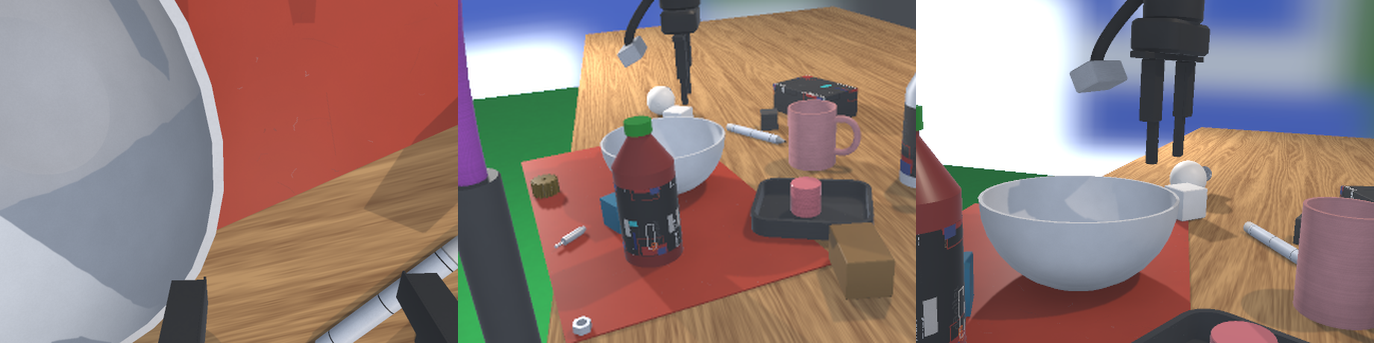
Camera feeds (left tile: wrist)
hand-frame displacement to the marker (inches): 2.9 right; 3.8 down; 3.4 forward
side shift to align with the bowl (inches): 3.9 left
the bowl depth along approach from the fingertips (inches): 3.6
